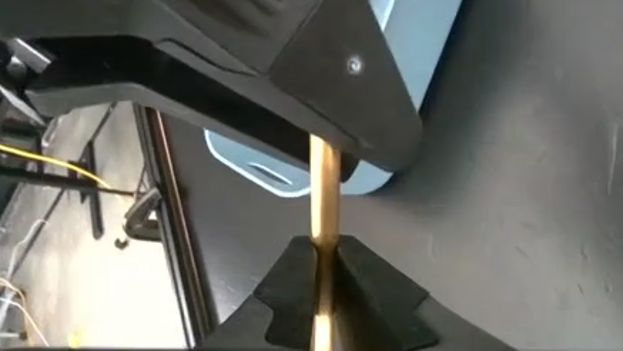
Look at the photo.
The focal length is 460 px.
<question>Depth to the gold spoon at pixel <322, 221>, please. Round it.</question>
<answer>10 cm.</answer>
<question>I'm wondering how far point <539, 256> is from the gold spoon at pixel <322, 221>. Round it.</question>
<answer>20 cm.</answer>
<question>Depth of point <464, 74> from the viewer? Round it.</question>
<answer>30 cm.</answer>
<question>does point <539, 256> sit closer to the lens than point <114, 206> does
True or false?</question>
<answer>True.</answer>
